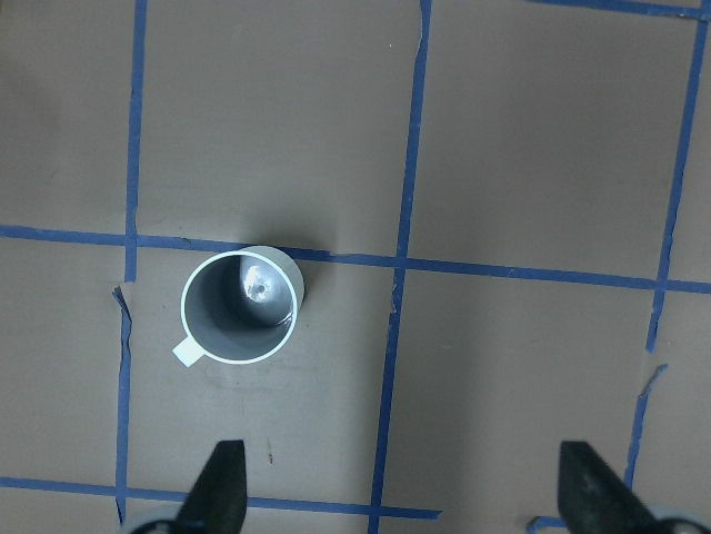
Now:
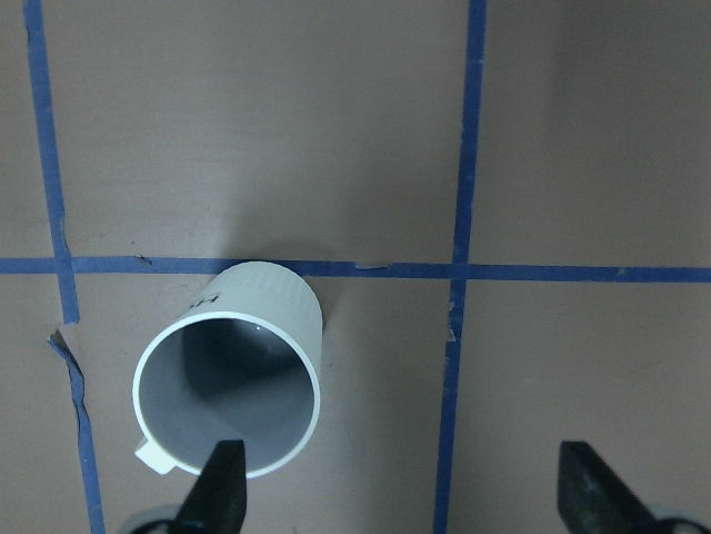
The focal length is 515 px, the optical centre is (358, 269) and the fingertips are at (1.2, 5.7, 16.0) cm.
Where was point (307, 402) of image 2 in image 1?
[287, 342]
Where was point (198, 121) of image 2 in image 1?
[233, 151]
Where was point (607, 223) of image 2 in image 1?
[501, 235]
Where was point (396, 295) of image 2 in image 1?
[356, 276]
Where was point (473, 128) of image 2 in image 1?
[413, 167]
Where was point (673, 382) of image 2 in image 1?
[551, 355]
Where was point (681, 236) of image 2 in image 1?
[552, 248]
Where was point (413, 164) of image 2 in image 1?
[372, 187]
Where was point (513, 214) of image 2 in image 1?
[438, 225]
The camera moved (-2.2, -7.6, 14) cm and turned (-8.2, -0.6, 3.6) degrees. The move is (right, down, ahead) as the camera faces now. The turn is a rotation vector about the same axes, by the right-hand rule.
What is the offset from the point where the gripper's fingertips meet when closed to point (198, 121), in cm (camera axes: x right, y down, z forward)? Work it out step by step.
Same point in image 1: (233, 151)
Lens distortion: small
Corrected for the turn = (233, 151) rotated by (8.2, 0.6, -3.6) degrees = (224, 79)
Disparity in y = 79 − 121 = -42 px
Pixels from centre = 79 − 269 = -190 px
Depth = (focal length × move down − pixels from centre × move ahead) / disparity = (515 × (-7.6) − (-190) × 14) / (-42) = (-3914 − (-2660)) / (-42) = -1254 / (-42) = 29.9 cm
Right of the camera = (x − centre x) × depth / focal length = (198 − 358) × 29.9 / 515 = -9.3 cm
Down from the camera = (y − centre y) × depth / focal length = (121 − 269) × 29.9 / 515 = -8.6 cm
Offset = (right, down, depth) − fingertips = (-9.3, -8.6, 29.9) − (1.2, 5.7, 16.0) = (-10.5, -14.3, 13.9) cm
Would the fingertips close on that exact spot? no
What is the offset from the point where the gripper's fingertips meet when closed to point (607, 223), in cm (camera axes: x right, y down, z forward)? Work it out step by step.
Same point in image 1: (501, 235)
Lens distortion: small
Corrected for the turn = (501, 235) rotated by (8.2, 0.6, -3.6) degrees = (505, 150)
Disparity in x = 505 − 607 = -102 px
Pixels from centre = 505 − 358 = 147 px
Depth = (focal length × move right − pixels from centre × move ahead) / disparity = (515 × (-2.2) − 147 × 14) / (-102) = (-1133 − 2058) / (-102) = -3191 / (-102) = 31.3 cm
Right of the camera = (x − centre x) × depth / focal length = (607 − 358) × 31.3 / 515 = 15.1 cm
Down from the camera = (y − centre y) × depth / focal length = (223 − 269) × 31.3 / 515 = -2.8 cm
Offset = (right, down, depth) − fingertips = (15.1, -2.8, 31.3) − (1.2, 5.7, 16.0) = (13.9, -8.5, 15.3) cm
Would the fingertips close on that exact spot? no
